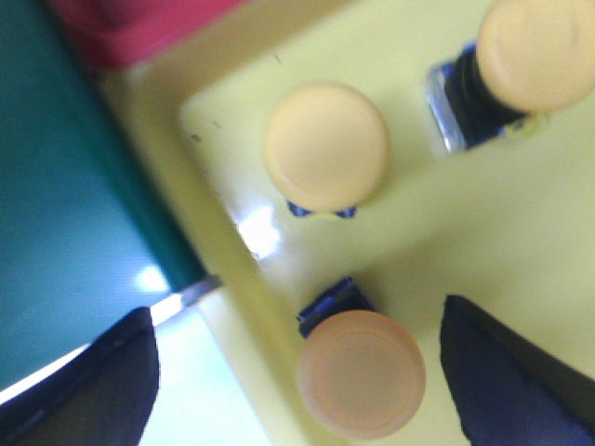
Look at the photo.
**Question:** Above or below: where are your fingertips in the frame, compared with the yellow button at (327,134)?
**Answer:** Below

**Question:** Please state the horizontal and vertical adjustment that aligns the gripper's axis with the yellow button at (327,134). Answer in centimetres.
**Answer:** 0.6 centimeters right, 4.5 centimeters up

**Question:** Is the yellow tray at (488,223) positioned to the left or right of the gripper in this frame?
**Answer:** Right

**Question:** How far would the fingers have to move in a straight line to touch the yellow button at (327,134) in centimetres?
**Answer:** About 5.9 centimeters

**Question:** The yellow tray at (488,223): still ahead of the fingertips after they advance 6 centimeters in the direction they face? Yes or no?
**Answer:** Yes

